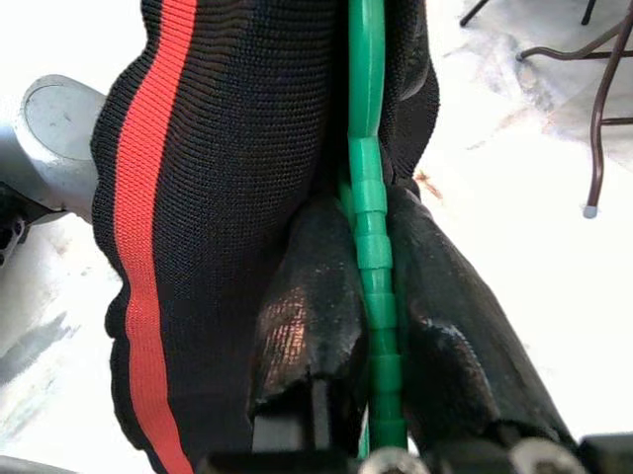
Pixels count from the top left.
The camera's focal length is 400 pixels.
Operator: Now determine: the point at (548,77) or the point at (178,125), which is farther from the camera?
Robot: point at (548,77)
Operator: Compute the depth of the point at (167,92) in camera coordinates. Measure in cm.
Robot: 8.2
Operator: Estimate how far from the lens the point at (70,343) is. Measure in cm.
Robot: 84.6
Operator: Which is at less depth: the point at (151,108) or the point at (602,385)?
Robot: point at (151,108)
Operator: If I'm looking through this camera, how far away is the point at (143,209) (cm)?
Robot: 9.0
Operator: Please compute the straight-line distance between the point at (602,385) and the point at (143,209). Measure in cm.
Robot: 93.9
